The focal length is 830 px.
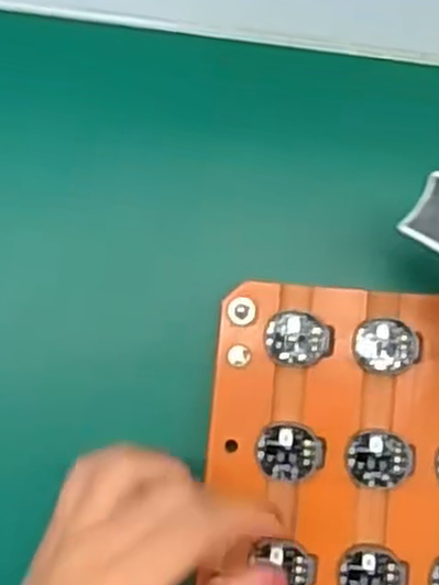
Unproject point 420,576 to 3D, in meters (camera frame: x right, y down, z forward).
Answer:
(0.089, 0.124, 0.360)

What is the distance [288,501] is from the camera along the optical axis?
37.0 cm

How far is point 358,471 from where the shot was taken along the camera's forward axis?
0.367 m

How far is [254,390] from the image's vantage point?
37.6 cm

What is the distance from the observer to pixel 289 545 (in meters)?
0.365

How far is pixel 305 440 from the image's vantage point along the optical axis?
0.369 m

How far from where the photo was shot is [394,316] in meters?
0.372

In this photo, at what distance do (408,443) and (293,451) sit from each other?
0.052 meters

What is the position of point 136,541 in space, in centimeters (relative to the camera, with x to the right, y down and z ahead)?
(-3.0, 9.2, 31.2)

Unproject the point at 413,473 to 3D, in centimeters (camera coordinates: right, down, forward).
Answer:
(8.6, 8.0, 36.4)

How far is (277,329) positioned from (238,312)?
2.0cm

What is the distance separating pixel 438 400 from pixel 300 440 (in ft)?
0.211

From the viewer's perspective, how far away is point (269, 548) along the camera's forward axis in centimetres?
36.6

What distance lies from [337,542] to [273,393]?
7.1cm

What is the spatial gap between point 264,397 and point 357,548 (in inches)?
3.03

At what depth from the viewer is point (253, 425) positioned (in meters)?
0.375

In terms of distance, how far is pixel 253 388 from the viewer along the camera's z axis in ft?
1.233
